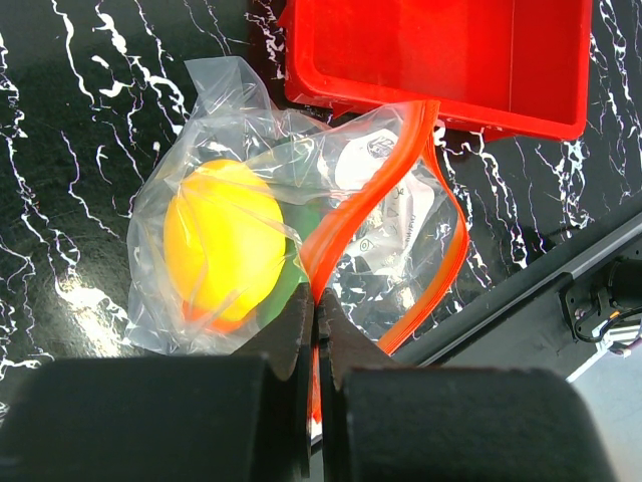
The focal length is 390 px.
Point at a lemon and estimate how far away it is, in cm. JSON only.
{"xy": [224, 243], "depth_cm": 20.6}
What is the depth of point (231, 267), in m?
0.208
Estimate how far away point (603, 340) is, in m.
0.511
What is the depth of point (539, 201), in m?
0.457
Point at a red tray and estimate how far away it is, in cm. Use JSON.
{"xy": [505, 62], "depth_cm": 42.2}
